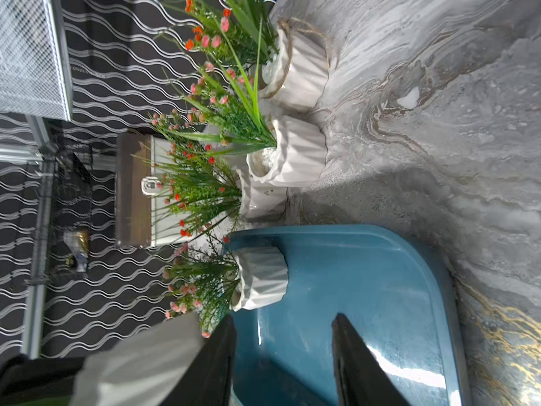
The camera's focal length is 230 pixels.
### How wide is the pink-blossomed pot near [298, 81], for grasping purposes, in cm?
7.9cm

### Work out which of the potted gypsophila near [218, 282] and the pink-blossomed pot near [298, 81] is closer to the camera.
the pink-blossomed pot

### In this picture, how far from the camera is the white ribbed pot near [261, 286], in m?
0.342m

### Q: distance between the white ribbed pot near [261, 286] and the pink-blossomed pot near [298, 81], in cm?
27.4cm

